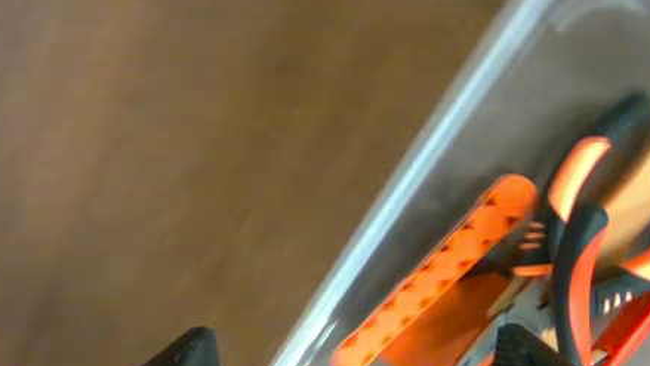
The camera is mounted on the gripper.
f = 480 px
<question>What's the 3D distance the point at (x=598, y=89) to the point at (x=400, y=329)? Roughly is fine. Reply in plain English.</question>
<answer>Straight-line distance, the point at (x=598, y=89) to the point at (x=400, y=329): 143 mm.</answer>
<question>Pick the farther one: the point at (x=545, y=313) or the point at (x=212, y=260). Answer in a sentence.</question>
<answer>For the point at (x=545, y=313) versus the point at (x=212, y=260), the deeper object is the point at (x=212, y=260).</answer>
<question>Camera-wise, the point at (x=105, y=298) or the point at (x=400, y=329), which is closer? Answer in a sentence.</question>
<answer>Weighing the point at (x=105, y=298) against the point at (x=400, y=329) for camera distance, the nearer is the point at (x=400, y=329).</answer>
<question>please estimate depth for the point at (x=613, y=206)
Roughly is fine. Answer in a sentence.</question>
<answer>The distance from the camera to the point at (x=613, y=206) is 195 mm.</answer>
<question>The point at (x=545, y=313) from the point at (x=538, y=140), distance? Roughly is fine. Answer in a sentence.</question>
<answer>The actual distance between the point at (x=545, y=313) and the point at (x=538, y=140) is close to 79 mm.</answer>
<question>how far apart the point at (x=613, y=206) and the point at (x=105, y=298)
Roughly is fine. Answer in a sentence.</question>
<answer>A string stretched from the point at (x=613, y=206) to the point at (x=105, y=298) would measure 267 mm.</answer>
